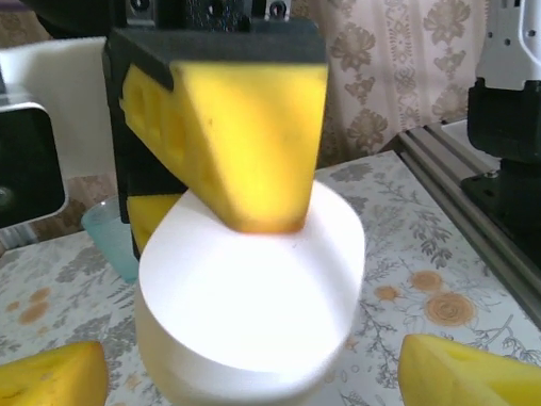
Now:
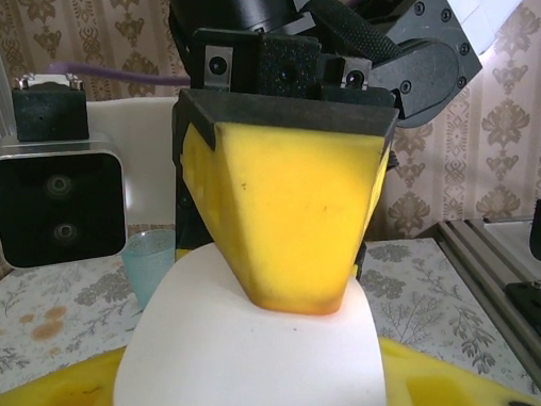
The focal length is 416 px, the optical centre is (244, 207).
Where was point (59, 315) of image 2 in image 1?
[43, 297]
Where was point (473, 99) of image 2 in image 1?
[410, 0]
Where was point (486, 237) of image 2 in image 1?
[443, 138]
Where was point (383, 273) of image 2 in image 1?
[347, 193]
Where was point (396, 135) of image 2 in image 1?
[340, 54]
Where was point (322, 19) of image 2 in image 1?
moved
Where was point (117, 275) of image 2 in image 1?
[93, 248]
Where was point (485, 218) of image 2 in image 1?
[442, 121]
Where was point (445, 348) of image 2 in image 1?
[406, 252]
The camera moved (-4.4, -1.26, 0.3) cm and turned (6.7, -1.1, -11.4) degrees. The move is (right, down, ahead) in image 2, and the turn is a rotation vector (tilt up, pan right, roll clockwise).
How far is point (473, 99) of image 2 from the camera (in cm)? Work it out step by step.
In image 1: (410, 0)
Lens distortion: small
Without the rotation = (410, 0) rotated by (-6.7, 1.1, 11.4) degrees = (443, 91)
Parallax in x = 443 - 473 = -30 px
Pixels from centre = 443 - 244 = 199 px
Depth = (focal length * move right - pixels from centre * move ahead) / parallax = (416 * (-4.4) - 199 * 0.3) / (-30) = (-1830.4 - 59.7) / (-30) = -1890.1 / (-30) = 63.0 cm
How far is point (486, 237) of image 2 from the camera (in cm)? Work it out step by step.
In image 1: (443, 138)
Lens distortion: small
Without the rotation = (443, 138) rotated by (-6.7, 1.1, 11.4) degrees = (456, 228)
Parallax in x = 456 - 486 = -30 px
Pixels from centre = 456 - 244 = 212 px
Depth = (focal length * move right - pixels from centre * move ahead) / parallax = (416 * (-4.4) - 212 * 0.3) / (-30) = (-1830.4 - 63.6) / (-30) = -1894 / (-30) = 63.1 cm
